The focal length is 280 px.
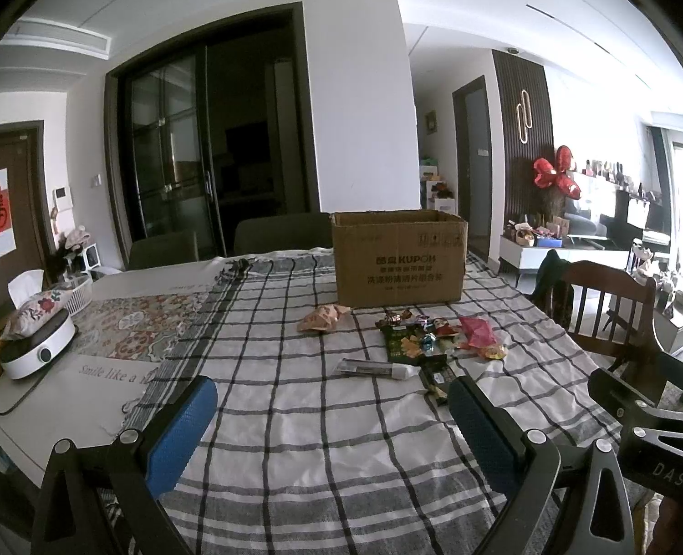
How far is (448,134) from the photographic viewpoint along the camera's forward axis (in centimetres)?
336.8

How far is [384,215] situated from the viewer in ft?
1.866

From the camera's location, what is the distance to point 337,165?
1507 millimetres

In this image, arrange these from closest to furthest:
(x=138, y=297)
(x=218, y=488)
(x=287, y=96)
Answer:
1. (x=218, y=488)
2. (x=138, y=297)
3. (x=287, y=96)

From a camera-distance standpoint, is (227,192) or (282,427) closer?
(282,427)

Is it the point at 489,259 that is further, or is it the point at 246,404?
the point at 489,259

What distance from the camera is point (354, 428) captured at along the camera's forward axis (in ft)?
0.832

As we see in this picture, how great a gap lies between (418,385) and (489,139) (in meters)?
2.928

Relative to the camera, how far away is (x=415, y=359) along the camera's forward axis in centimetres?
34.1

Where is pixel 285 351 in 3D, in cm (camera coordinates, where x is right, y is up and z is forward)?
(-8.1, -10.6, 38.7)

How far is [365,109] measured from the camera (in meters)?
1.393

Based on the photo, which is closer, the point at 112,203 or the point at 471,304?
the point at 471,304

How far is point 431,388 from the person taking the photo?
11.40 inches

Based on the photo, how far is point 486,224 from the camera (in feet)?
9.472

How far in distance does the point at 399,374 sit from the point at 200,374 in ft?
0.887

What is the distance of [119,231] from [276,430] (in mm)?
2150

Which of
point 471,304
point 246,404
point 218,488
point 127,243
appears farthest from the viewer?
point 127,243

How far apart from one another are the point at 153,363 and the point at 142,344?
0.085 m

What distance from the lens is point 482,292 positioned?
0.521m

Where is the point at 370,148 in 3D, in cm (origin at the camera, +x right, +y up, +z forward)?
(17.0, 73.7, 147.6)

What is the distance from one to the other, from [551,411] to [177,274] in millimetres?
972

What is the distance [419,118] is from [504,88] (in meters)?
2.495

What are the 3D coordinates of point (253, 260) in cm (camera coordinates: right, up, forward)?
(-26.4, 5.3, 81.7)
